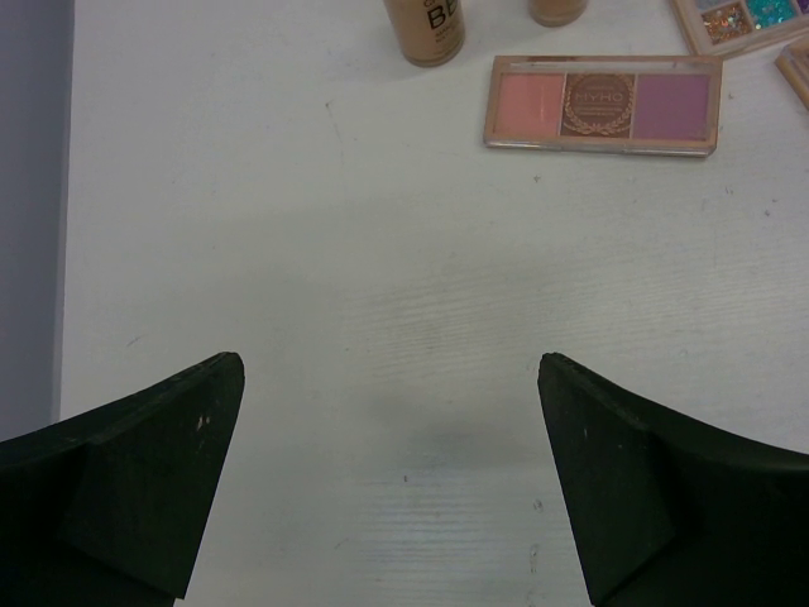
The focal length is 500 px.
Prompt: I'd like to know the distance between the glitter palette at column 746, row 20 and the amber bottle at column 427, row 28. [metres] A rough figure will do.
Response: approximately 0.15 m

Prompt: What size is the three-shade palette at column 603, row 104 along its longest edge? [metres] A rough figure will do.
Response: approximately 0.10 m

